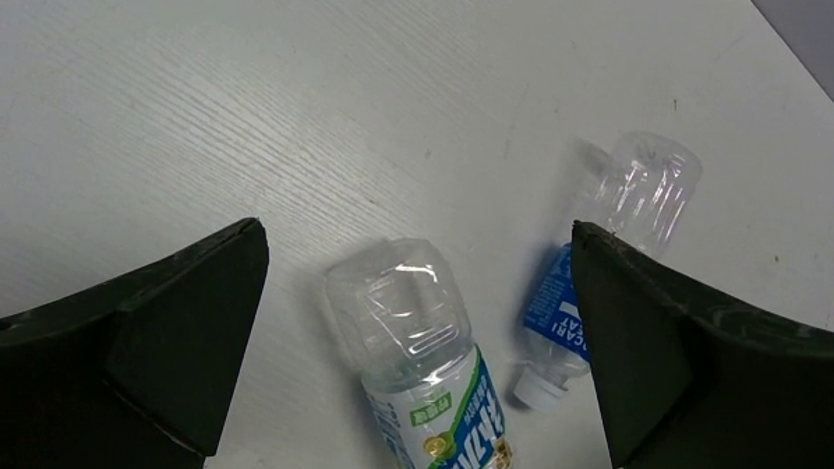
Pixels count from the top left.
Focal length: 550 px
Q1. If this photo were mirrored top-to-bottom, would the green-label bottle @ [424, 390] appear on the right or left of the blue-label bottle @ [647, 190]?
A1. Left

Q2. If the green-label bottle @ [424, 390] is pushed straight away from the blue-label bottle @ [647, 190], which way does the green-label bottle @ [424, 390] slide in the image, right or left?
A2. Left

